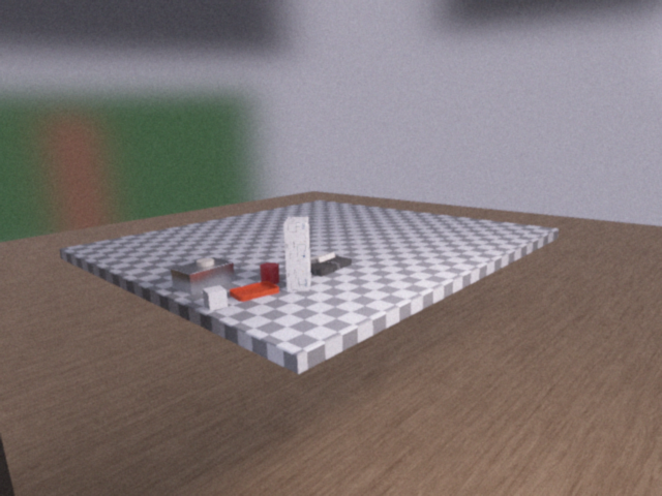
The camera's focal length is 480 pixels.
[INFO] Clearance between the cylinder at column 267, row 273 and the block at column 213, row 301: 10.9 centimetres
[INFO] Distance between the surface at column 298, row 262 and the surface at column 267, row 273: 8.3 centimetres
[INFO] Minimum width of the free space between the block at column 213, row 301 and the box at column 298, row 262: 12.0 centimetres
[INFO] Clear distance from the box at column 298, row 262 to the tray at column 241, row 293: 1.6 centimetres
